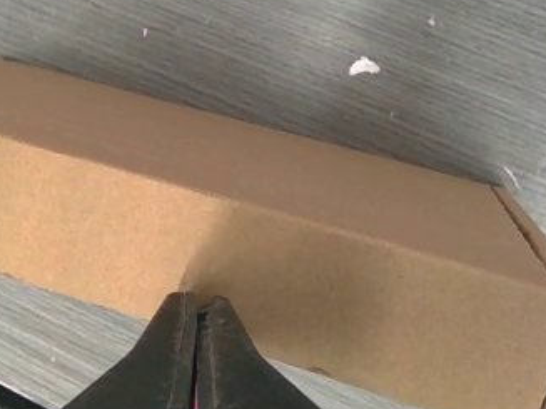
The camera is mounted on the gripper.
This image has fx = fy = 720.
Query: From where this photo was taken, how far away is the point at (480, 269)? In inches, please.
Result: That's 5.5 in.
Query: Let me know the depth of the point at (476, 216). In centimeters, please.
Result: Estimated at 19.7 cm.
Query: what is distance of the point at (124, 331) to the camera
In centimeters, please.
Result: 30.3 cm.
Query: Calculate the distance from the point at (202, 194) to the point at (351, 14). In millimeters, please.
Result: I'd say 138 mm.
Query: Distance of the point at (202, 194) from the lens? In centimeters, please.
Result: The point at (202, 194) sits about 14.5 cm away.
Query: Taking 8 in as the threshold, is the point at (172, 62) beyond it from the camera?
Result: yes
